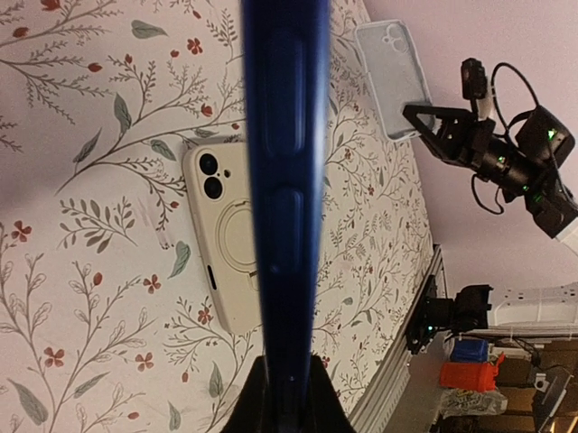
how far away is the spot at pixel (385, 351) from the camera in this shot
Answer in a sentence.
From the viewpoint of this photo, the spot at pixel (385, 351) is 44.8 cm away.
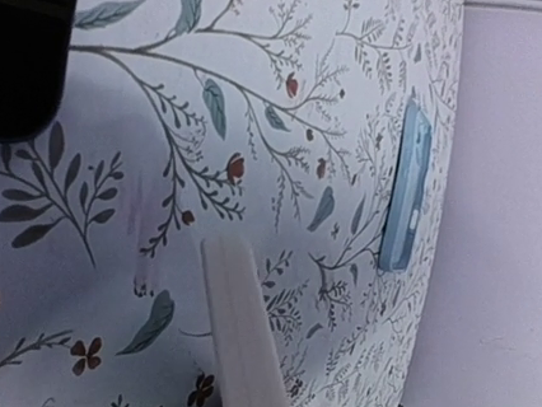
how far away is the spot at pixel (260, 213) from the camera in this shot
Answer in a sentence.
From the viewpoint of this photo, the spot at pixel (260, 213) is 18.8 cm away.
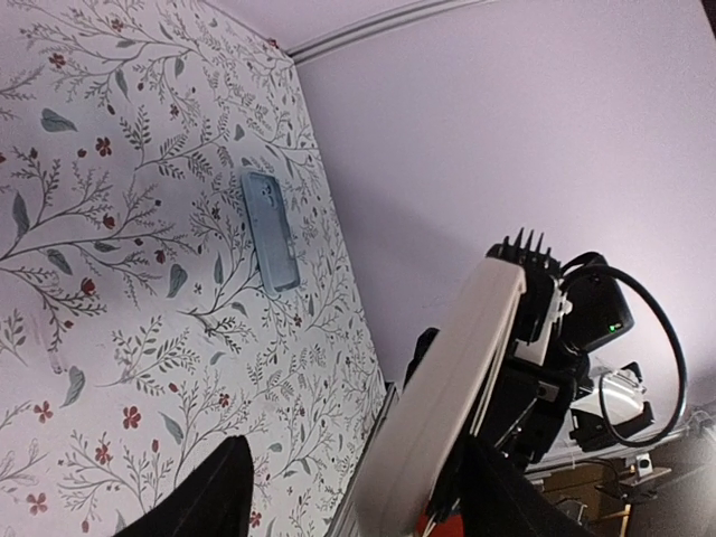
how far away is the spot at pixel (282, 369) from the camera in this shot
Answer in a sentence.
From the viewpoint of this photo, the spot at pixel (282, 369) is 41.7 cm away.
